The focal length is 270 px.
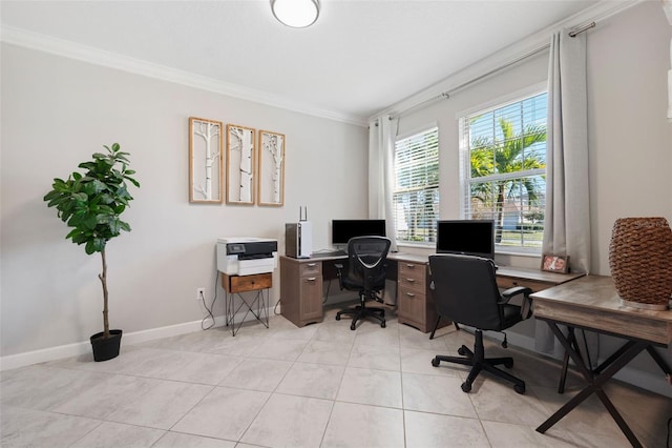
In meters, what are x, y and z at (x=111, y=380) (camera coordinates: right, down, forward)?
(-1.73, 1.20, 2.05)

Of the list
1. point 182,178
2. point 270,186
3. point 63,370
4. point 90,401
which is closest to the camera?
point 90,401

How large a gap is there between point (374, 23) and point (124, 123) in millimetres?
2590

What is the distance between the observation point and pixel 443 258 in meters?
2.02

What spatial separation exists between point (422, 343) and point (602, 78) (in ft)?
8.95

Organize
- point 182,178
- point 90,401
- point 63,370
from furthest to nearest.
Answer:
point 182,178, point 63,370, point 90,401

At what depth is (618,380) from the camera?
6.52 feet

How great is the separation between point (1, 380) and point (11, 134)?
1.98 m

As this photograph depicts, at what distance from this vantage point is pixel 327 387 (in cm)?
194

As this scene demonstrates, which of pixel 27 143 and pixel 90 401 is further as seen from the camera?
pixel 27 143

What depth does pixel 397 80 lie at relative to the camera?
10.4 feet

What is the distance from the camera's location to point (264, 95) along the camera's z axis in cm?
342

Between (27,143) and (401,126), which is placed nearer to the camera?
(27,143)

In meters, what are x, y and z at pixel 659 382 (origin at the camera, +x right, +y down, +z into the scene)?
(2.20, 1.07, 1.81)

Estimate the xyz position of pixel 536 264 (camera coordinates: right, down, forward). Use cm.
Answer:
(187, 38, 249)

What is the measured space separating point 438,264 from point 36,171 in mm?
3529

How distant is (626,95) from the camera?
6.64 ft

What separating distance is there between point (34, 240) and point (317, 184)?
2939mm

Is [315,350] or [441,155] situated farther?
[441,155]

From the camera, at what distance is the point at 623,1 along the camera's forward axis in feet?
6.53

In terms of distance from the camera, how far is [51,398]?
1.85m

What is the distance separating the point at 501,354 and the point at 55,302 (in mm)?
4064

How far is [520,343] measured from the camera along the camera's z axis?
2.56 m
